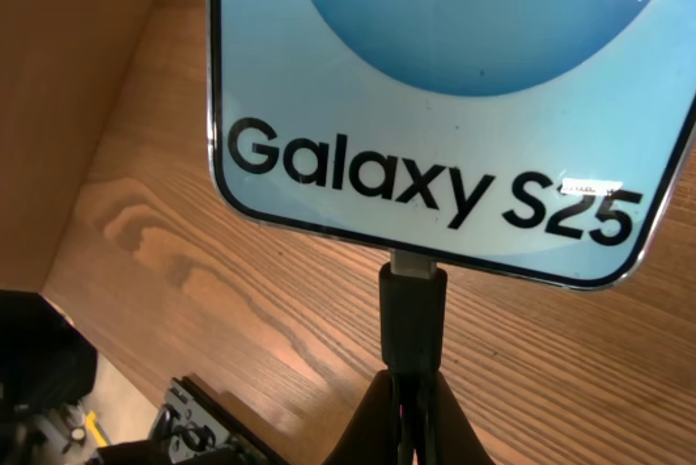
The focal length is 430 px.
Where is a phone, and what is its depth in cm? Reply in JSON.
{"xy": [462, 131], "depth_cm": 6.1}
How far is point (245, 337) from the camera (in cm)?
47.6
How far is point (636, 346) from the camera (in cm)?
30.5
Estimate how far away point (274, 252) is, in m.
0.48
